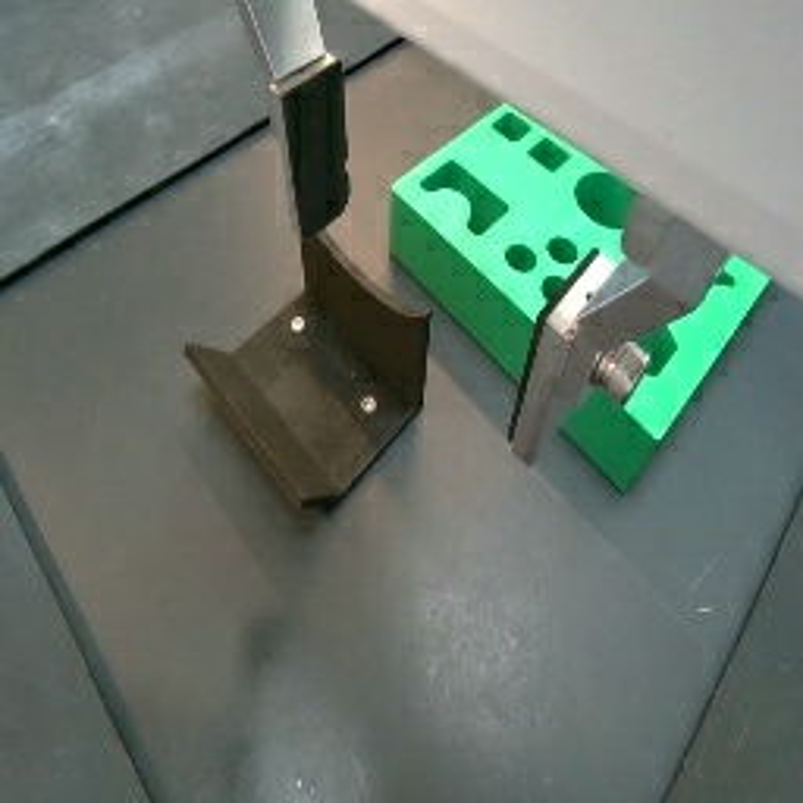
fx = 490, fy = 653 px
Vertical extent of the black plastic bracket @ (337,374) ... 6.0 centimetres
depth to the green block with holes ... 36.8 centimetres
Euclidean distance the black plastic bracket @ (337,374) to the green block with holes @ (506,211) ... 15.7 centimetres
